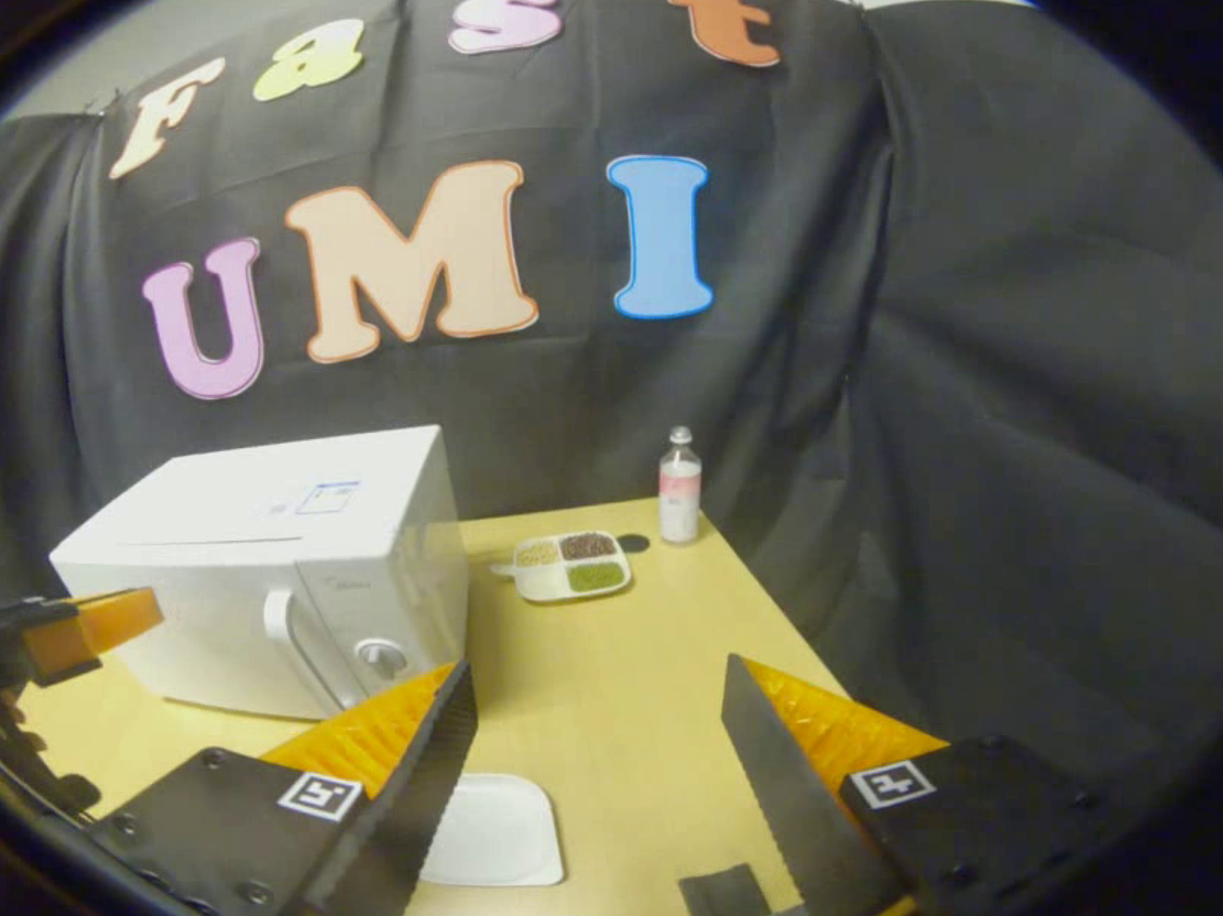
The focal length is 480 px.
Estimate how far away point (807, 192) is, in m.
0.615
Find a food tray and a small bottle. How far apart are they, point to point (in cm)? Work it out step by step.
Food tray: pixel (570, 565), depth ≈ 64.4 cm
Small bottle: pixel (678, 486), depth ≈ 66.9 cm
Gap in the image plane ≈ 19.2 cm
Depth gap = 66.9 - 64.4 = 2.5 cm
Straight-line distance = √(gap in the image plane² + depth gap²) = √(19.2² + 2.5²) = 19.4 cm
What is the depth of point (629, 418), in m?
0.783
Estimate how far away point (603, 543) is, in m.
0.696
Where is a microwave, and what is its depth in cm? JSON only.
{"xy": [271, 578], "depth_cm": 30.5}
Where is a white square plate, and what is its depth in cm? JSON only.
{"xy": [500, 831], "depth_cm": 28.2}
